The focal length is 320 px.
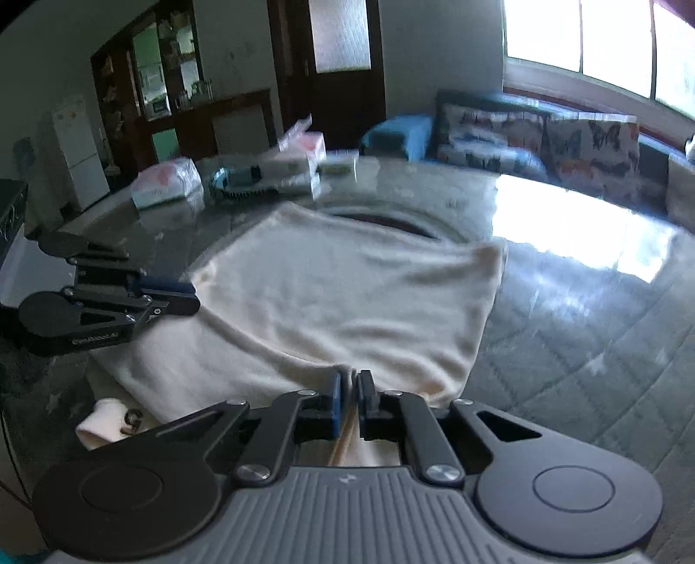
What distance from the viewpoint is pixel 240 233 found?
1.295ft

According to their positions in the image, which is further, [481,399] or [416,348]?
[416,348]

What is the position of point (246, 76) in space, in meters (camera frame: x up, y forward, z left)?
(1.841, 2.063, 0.831)

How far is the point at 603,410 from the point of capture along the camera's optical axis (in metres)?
0.167

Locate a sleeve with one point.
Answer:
(113, 423)

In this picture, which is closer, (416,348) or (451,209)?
(416,348)

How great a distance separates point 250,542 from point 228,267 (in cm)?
32.7

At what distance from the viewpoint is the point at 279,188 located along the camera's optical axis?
0.466 meters

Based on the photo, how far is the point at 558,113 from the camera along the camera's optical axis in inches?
52.35

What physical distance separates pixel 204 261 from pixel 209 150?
2.554m

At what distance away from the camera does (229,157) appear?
2.385 feet

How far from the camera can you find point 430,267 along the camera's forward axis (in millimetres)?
300

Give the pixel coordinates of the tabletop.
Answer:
(587, 330)

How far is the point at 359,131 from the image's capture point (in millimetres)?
2231

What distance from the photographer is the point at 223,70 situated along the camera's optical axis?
81.54 inches

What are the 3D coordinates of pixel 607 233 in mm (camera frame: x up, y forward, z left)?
(98, 345, -374)

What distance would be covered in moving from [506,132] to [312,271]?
1.743 metres

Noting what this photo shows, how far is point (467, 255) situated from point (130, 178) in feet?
14.826
